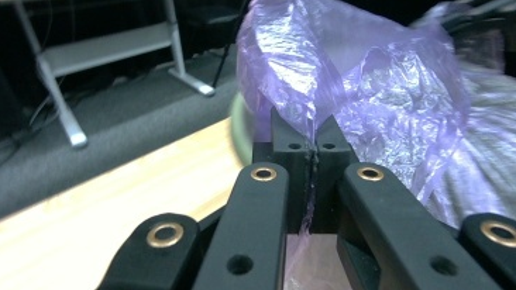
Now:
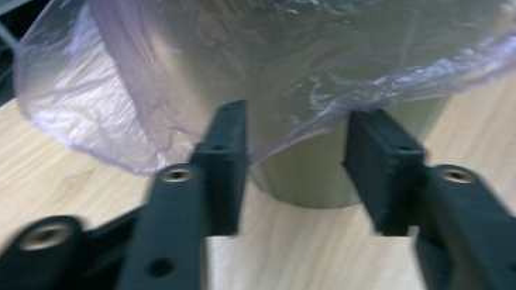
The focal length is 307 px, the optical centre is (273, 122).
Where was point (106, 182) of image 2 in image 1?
out of view
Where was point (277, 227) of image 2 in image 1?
out of view
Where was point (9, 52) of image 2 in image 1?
[52, 106]
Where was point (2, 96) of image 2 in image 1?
[30, 145]
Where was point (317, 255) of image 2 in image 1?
out of view
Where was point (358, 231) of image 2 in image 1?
out of view
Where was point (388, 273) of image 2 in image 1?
out of view
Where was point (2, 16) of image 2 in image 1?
[58, 75]
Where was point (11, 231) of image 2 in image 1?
out of view
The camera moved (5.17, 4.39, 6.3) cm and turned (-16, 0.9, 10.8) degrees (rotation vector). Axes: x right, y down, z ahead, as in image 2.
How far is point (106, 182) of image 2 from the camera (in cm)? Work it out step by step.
Match in image 1: out of view, so can't triangulate
Estimated depth ≈ 26.6 cm
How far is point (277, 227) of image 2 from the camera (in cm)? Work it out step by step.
Match in image 1: out of view, so can't triangulate
Estimated depth ≈ 22.2 cm
